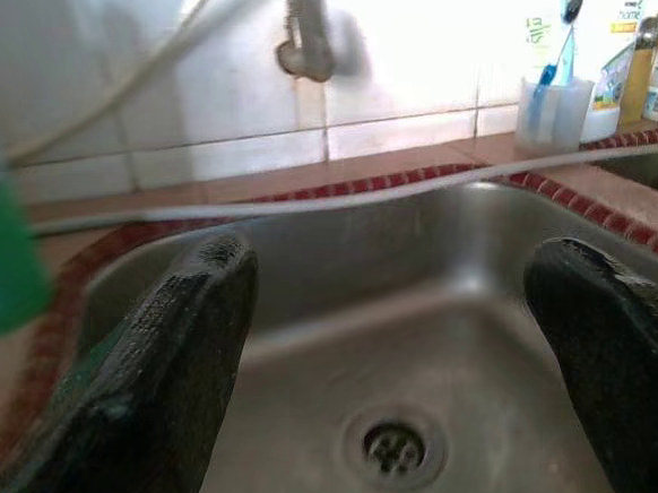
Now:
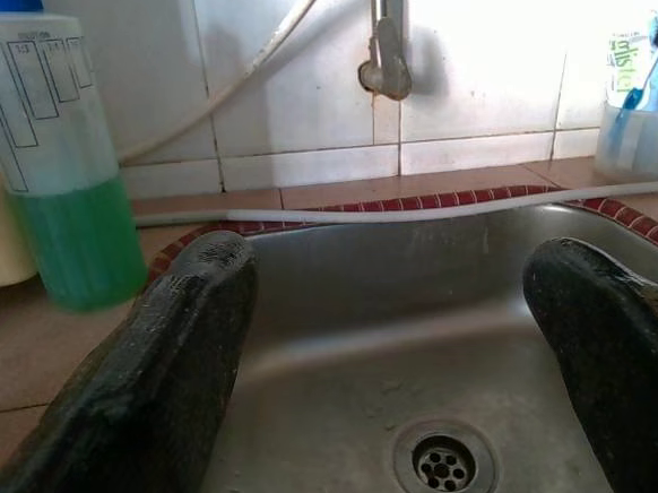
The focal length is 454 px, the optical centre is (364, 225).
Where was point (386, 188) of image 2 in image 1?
[314, 175]
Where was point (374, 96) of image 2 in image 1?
[296, 79]
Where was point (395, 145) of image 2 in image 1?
[320, 129]
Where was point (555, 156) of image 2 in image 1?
[479, 133]
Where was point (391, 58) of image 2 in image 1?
[312, 37]
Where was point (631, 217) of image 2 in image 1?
[553, 189]
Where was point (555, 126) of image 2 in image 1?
[477, 103]
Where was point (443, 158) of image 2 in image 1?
[371, 141]
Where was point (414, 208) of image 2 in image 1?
[345, 193]
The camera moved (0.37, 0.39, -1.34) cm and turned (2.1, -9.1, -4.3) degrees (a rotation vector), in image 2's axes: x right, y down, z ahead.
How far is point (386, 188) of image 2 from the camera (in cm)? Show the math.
Match in image 1: (314, 175)
Lens distortion: small
Corrected for the turn = (314, 175) rotated by (-2.1, 9.1, 4.3) degrees = (390, 191)
Disparity in x = 390 - 386 = 4 px, too small to triangulate
Depth ~ 47.3 cm
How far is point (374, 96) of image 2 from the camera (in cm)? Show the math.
Match in image 1: (296, 79)
Lens distortion: small
Corrected for the turn = (296, 79) rotated by (-2.1, 9.1, 4.3) degrees = (379, 97)
Disparity in x = 379 - 374 = 5 px, too small to triangulate
Depth ~ 46.5 cm
